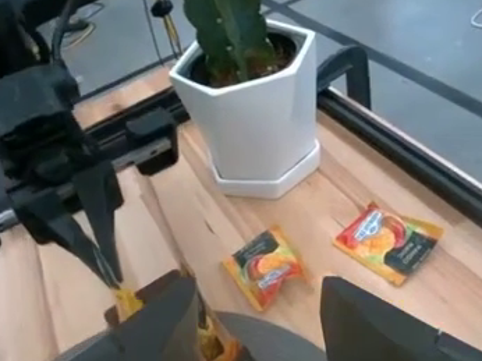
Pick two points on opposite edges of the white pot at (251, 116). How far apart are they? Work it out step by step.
True size: about 12.6 cm
Opposite edges: (188, 112), (315, 106)
Size in pixels = sqrt((315 - 188)^2 + (112 - 106)^2) = 127 px
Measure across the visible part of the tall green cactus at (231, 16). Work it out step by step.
True size: about 6.0 cm
Opposite edges: (194, 27), (260, 8)
Size in pixels = sqrt((260 - 194)^2 + (27 - 8)^2) = 69 px
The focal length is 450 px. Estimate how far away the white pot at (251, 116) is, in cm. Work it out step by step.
Distance = focal length * true size / size in pixels = 450 * 12.6 / 127 = 44.6 cm
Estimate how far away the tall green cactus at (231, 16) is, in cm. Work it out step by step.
Distance = focal length * true size / size in pixels = 450 * 6.0 / 69 = 39.1 cm
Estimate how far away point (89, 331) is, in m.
0.431
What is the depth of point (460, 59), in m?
1.980
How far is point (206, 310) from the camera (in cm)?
35.0
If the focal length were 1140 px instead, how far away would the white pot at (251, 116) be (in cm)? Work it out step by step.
Distance = focal length * true size / size in pixels = 1140 * 12.6 / 127 = 113.1 cm
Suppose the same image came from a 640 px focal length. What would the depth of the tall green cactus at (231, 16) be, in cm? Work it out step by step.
Distance = focal length * true size / size in pixels = 640 * 6.0 / 69 = 55.7 cm
